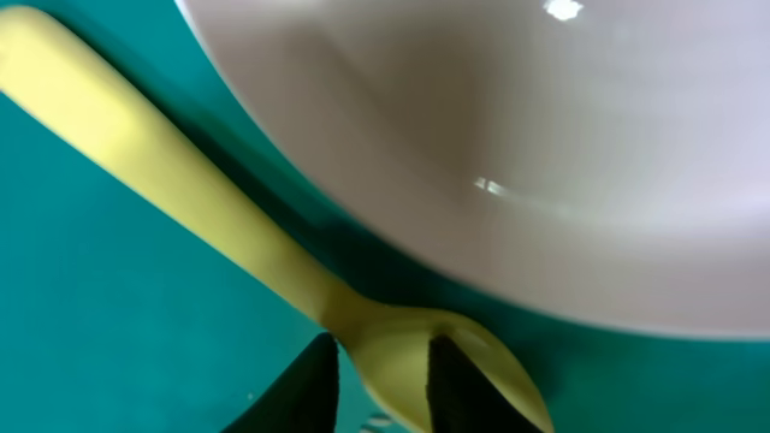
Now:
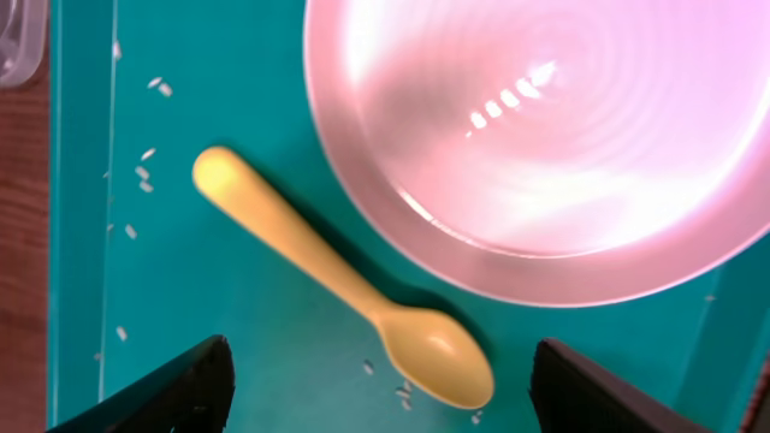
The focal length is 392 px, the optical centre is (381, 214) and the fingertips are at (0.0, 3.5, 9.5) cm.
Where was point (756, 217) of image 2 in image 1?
out of view
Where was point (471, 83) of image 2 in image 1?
out of view
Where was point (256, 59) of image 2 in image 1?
out of view
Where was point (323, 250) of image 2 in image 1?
[229, 202]
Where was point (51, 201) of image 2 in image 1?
out of view
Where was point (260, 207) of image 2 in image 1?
[108, 118]
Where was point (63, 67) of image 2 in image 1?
out of view
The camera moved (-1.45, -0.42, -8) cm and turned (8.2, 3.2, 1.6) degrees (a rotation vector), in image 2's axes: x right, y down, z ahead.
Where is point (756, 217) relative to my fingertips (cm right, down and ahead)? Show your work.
In image 1: out of view, so can't triangulate
Depth by eye ≈ 13.7 cm
Right of the camera ≈ 13.3 cm
Down from the camera ≈ 0.1 cm
From the fingertips = (right, down, depth) − fingertips = (13.3, 0.1, 13.7) − (0.0, 3.5, 9.5) = (13.3, -3.4, 4.2) cm
Between the fingers? no
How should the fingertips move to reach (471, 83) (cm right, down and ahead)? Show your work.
In image 1: out of view, so can't triangulate
Depth by eye ≈ 14.9 cm
Right of the camera = (x − centre x) × depth / focal length = (471 − 381) × 14.9 / 392 = 3.4 cm
Down from the camera = (y − centre y) × depth / focal length = (83 − 214) × 14.9 / 392 = -5.0 cm
From the fingertips = (right, down, depth) − fingertips = (3.4, -5.0, 14.9) − (0.0, 3.5, 9.5) = (3.4, -8.5, 5.4) cm
Between the fingers? no
